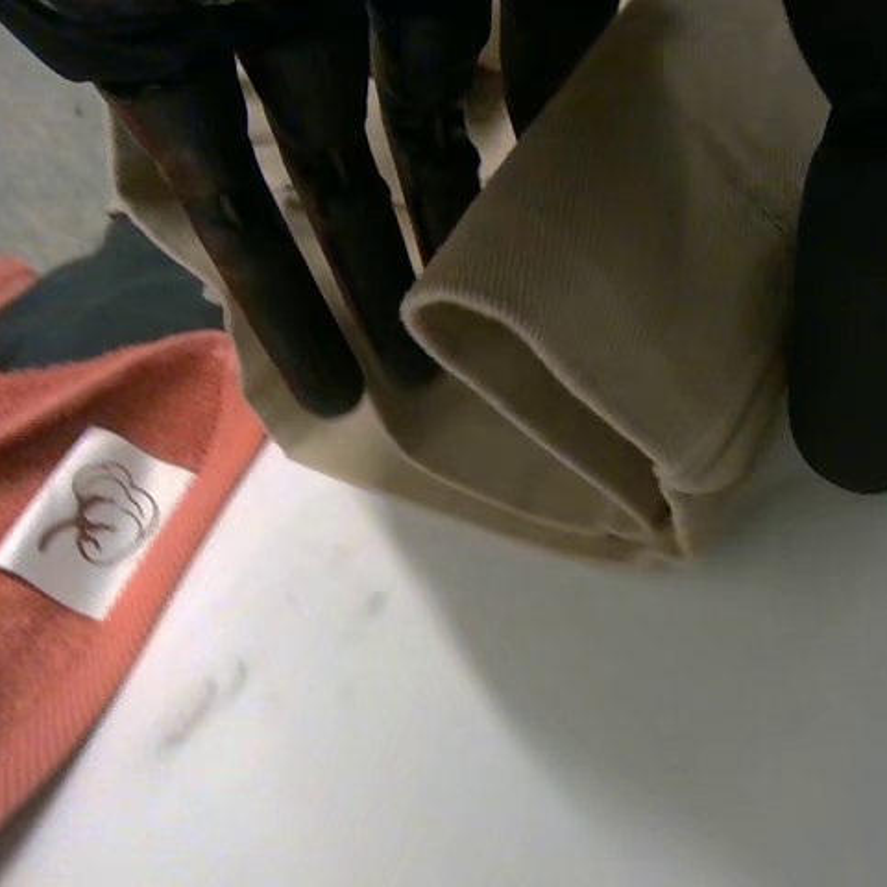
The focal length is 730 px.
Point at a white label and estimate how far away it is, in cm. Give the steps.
Location: (89, 520)
Endpoints: (44, 592), (138, 448)
Size in pixels = √((138 - 44)² + (592 - 448)²) = 172 px
Actual size ≈ 4.8 cm
Distance = focal length · actual size / size in pixels = 730 · 4.8 / 172 = 20.4 cm
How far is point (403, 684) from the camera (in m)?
0.140
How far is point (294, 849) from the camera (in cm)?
12.9
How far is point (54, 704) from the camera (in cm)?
17.1
